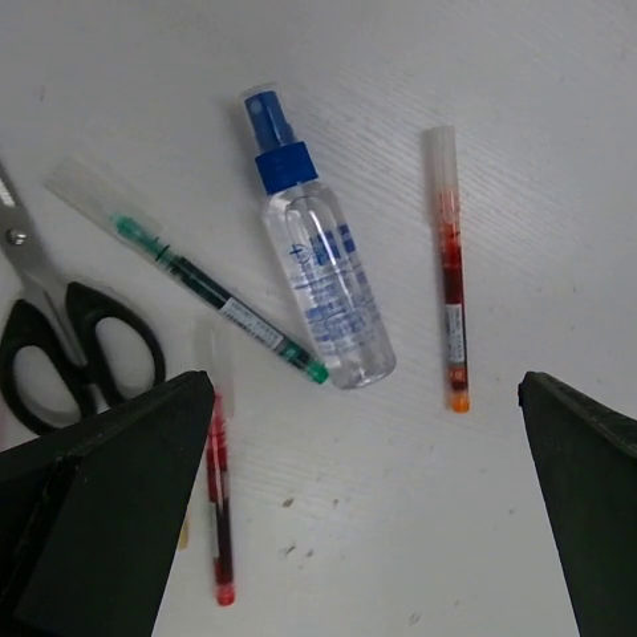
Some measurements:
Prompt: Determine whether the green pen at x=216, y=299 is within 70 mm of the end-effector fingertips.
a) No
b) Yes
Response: a

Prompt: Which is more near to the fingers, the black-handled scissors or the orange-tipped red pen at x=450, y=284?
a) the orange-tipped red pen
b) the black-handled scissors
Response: a

